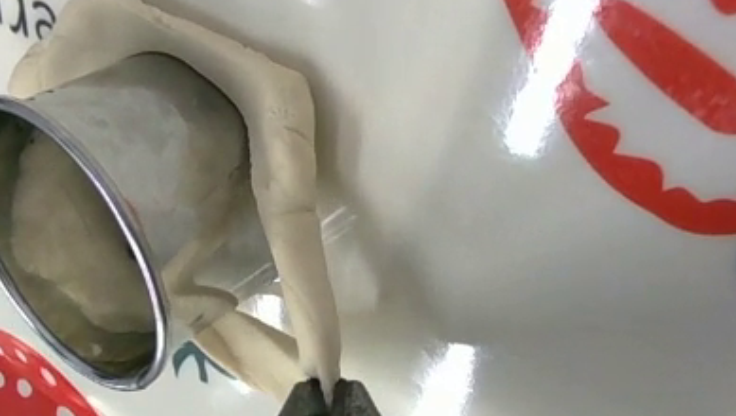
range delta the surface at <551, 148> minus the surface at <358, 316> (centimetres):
-4.0
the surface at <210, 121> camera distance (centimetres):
14.7
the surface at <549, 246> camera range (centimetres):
12.8
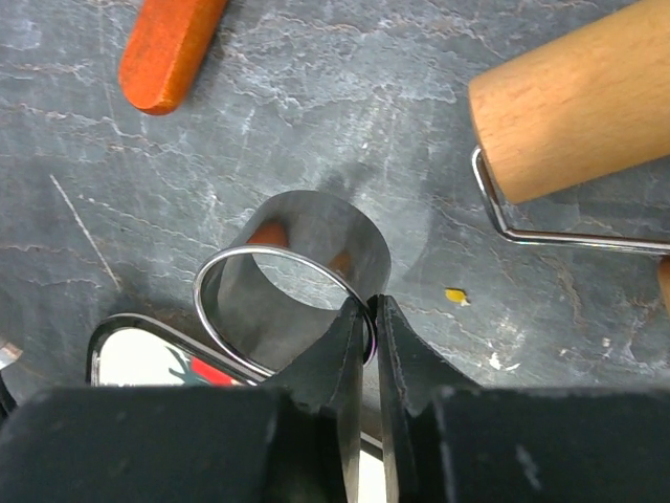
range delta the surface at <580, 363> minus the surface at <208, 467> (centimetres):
13.4
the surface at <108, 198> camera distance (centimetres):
23.9
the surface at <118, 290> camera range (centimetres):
26.0
